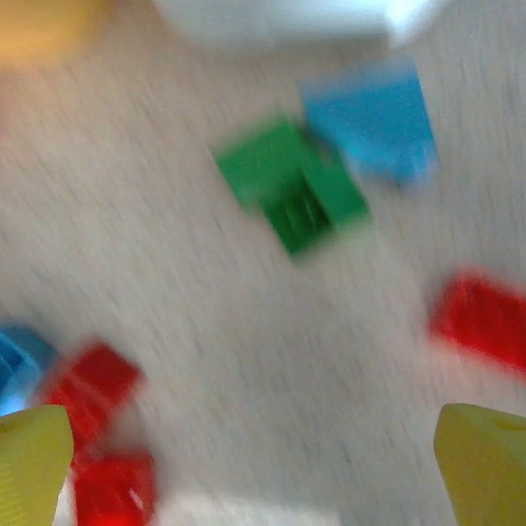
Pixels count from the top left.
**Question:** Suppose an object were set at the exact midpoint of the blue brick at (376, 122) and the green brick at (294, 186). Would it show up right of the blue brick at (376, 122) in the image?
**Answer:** No.

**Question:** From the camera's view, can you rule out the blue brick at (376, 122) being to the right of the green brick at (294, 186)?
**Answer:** No.

